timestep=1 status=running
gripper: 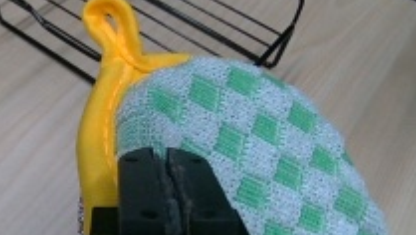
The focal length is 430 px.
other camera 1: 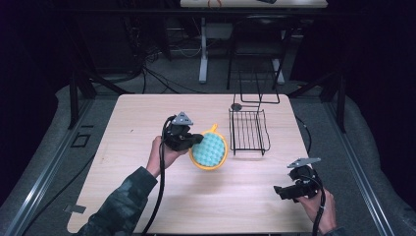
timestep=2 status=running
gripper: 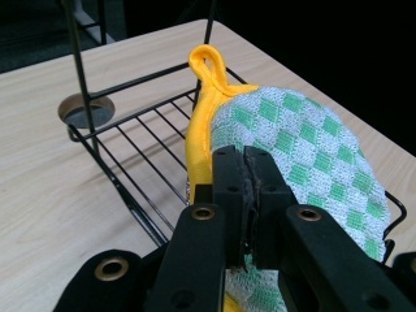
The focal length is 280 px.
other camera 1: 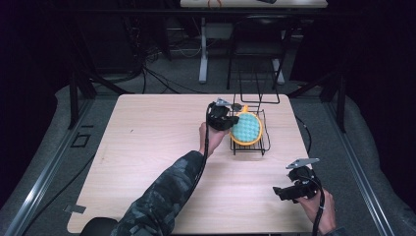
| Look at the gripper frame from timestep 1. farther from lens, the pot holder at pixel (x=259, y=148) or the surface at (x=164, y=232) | The pot holder at pixel (x=259, y=148) |
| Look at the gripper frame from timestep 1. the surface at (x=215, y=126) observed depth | 14.8 cm |
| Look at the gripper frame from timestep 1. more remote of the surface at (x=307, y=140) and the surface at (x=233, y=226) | The surface at (x=307, y=140) |
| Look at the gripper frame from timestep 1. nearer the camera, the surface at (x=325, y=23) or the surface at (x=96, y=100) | The surface at (x=96, y=100) |
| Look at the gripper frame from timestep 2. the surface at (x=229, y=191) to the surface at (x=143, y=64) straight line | 28.0 cm |
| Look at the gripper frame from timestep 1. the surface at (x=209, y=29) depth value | 37.9 cm |
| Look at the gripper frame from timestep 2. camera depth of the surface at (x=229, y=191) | 8.2 cm |
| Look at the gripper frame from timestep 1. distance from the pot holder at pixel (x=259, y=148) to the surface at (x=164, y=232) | 8.0 cm |
